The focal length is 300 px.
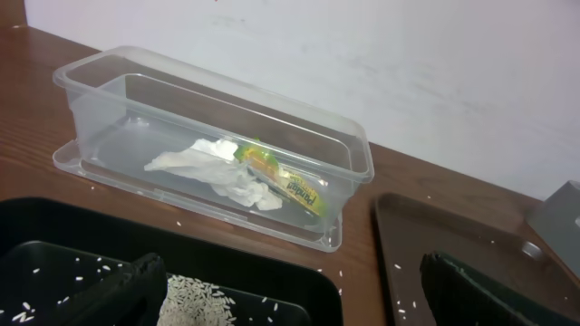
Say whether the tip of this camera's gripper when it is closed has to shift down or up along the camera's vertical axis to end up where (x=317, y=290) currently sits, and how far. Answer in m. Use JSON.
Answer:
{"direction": "down", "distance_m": 0.075}

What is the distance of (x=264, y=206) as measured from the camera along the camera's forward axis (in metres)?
0.33

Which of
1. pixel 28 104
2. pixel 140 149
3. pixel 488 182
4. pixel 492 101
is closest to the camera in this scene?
pixel 140 149

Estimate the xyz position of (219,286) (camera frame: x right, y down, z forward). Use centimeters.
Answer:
(-6.3, 10.8, 25.7)

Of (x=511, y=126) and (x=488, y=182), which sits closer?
(x=511, y=126)

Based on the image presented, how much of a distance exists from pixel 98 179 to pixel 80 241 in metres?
0.09

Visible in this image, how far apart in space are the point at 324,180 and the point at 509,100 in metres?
0.50

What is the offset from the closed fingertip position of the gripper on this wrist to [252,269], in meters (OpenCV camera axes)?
(-0.032, 0.056, 0.154)

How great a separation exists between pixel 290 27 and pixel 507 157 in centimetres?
53.4

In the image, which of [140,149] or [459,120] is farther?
[459,120]

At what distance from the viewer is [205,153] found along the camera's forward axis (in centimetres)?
29.4

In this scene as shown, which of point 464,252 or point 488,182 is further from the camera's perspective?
point 488,182

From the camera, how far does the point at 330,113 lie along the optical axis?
1.252 feet

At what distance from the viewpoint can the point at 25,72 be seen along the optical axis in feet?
1.45

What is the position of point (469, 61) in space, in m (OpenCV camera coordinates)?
(0.329, -0.190, 0.539)

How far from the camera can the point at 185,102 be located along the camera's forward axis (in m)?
0.40

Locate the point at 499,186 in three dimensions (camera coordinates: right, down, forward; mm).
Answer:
(467, 53, 654)

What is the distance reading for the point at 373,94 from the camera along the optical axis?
1.932 ft

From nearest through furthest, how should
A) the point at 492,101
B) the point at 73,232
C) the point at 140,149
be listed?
the point at 73,232 → the point at 140,149 → the point at 492,101

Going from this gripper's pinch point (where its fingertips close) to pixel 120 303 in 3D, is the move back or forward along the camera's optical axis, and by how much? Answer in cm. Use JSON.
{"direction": "back", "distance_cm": 2.5}

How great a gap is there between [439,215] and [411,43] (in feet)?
1.02

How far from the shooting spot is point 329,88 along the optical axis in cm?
59.1

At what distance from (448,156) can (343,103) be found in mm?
262

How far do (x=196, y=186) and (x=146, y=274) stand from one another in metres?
0.25

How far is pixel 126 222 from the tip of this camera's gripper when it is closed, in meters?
0.19

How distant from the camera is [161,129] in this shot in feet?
0.92

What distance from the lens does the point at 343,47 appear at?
548 mm
